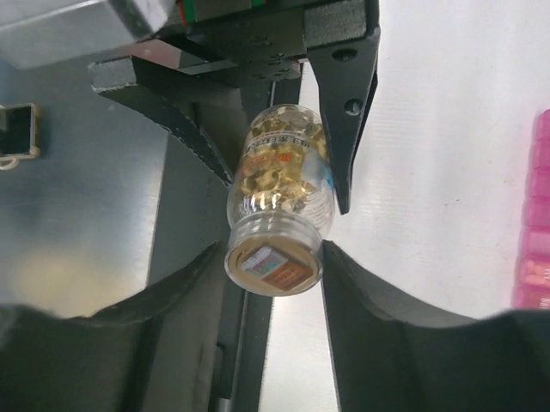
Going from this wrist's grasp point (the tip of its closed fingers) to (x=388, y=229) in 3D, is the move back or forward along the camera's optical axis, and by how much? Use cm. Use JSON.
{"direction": "forward", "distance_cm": 21.4}

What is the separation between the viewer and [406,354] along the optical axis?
54 mm

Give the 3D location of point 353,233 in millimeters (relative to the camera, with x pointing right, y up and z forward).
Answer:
(86, -26, 373)

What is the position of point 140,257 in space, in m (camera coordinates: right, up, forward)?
(-0.175, -0.060, 0.432)

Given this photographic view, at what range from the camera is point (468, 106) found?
351mm

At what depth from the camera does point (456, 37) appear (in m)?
0.357

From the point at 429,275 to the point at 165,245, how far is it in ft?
1.018

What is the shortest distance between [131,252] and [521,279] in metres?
0.441

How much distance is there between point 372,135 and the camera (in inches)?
14.70

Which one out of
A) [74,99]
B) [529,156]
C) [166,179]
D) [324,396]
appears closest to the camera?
[529,156]

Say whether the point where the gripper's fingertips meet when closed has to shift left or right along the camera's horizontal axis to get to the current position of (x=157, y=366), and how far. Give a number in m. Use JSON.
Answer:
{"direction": "left", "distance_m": 0.022}

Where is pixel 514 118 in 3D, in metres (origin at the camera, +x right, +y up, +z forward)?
(0.244, 0.094, 0.339)

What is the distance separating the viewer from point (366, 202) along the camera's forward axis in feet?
1.217

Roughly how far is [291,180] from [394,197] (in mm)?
252

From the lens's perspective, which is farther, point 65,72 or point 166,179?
point 65,72

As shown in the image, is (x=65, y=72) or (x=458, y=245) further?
(x=65, y=72)

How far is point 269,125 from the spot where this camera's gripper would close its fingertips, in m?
0.061

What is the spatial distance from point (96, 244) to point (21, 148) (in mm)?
179

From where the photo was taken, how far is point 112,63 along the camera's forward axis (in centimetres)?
11.8

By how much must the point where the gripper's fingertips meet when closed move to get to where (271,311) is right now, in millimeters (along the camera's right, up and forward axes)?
(-4, -101, 244)

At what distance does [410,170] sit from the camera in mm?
362

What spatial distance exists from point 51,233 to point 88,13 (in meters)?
0.498

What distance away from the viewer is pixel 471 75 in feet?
1.154

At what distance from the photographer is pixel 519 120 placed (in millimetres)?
338

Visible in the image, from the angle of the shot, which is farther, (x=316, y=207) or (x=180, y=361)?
(x=316, y=207)

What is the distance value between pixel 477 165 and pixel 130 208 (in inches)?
16.31

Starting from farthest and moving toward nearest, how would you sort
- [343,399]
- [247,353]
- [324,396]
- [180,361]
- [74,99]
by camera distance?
1. [74,99]
2. [247,353]
3. [324,396]
4. [343,399]
5. [180,361]
